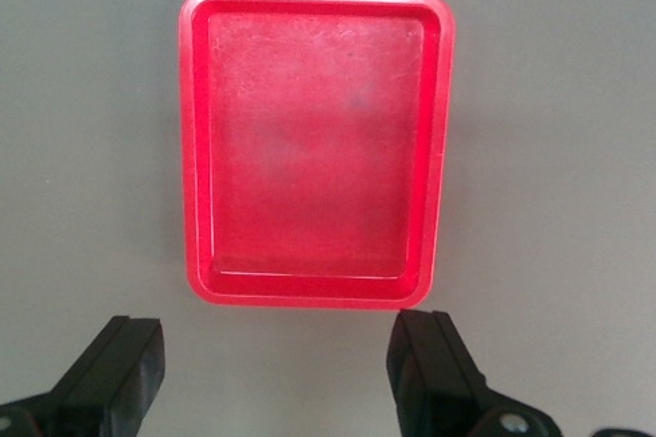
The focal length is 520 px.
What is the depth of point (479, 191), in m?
0.562
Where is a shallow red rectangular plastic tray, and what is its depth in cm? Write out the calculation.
Position in the image: (315, 89)
Edge pixels: (183, 143), (442, 151)
Size in the image = sqrt((442 - 183)**2 + (151 - 143)**2) = 259 px
Actual size ~ 26.3 cm
Distance = focal length * actual size / size in the image = 520 * 26.3 / 259 = 52.8 cm
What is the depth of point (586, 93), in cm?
53.5
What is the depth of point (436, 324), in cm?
20.6
